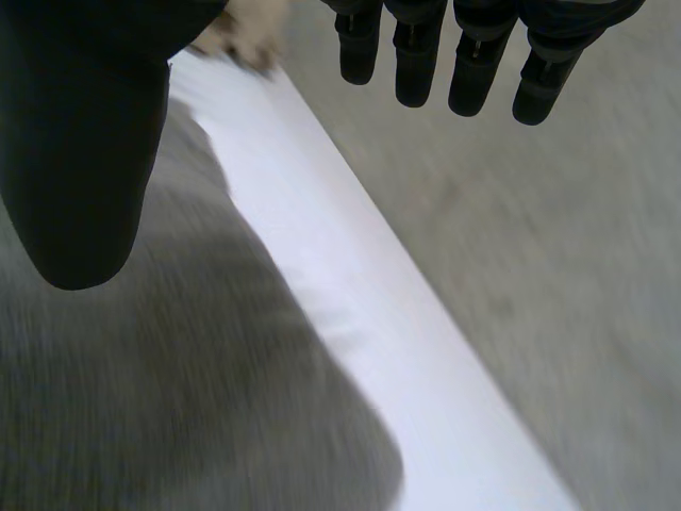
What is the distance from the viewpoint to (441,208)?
645 mm

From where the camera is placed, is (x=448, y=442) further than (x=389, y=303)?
No

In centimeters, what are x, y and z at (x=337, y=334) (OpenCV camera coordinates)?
(0.1, 6.5, 33.2)

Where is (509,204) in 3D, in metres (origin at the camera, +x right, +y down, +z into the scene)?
(0.245, -0.067, 0.594)

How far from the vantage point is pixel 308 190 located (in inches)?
18.99

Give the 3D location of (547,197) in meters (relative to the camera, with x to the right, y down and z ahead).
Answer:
(0.288, -0.074, 0.570)

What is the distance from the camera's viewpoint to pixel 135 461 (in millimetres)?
162

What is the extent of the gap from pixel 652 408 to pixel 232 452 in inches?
20.94

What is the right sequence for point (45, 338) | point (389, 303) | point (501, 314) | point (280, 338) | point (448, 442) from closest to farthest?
1. point (45, 338)
2. point (280, 338)
3. point (448, 442)
4. point (389, 303)
5. point (501, 314)

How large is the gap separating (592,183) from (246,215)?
1.507 ft

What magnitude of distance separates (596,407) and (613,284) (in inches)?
6.17

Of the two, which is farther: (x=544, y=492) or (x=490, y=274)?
(x=490, y=274)

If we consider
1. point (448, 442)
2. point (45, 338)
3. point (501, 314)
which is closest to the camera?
point (45, 338)

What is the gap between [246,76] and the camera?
0.58 meters

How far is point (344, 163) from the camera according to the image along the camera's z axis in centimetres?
71.7

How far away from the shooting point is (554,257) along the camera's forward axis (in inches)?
22.09

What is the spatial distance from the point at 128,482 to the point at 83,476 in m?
0.02

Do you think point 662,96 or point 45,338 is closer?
point 45,338

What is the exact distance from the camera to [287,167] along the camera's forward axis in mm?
478

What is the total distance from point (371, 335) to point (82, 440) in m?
0.26

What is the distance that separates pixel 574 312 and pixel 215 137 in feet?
1.60

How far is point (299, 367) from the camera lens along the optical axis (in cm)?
27.1

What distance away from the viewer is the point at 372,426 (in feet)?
0.96
